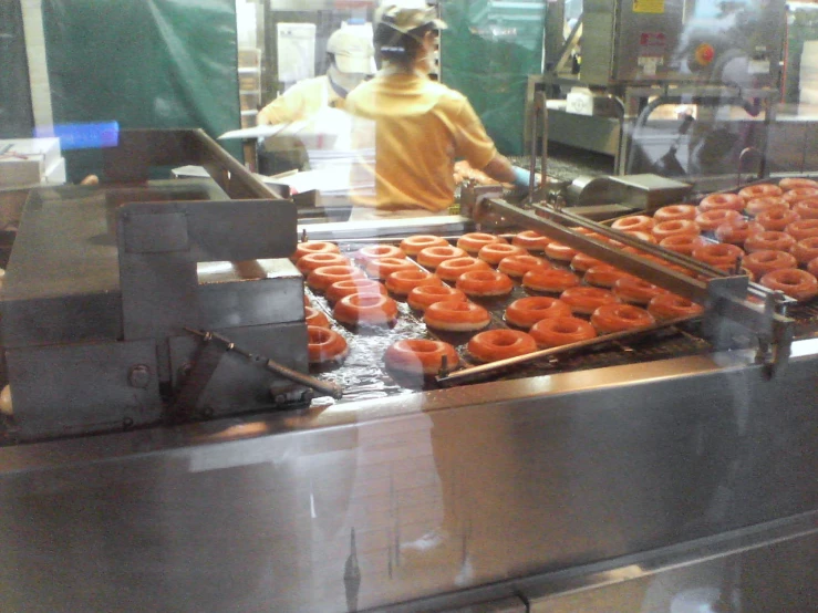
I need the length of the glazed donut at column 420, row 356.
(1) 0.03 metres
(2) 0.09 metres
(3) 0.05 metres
2
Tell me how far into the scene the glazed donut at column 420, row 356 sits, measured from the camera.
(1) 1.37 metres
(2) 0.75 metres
1
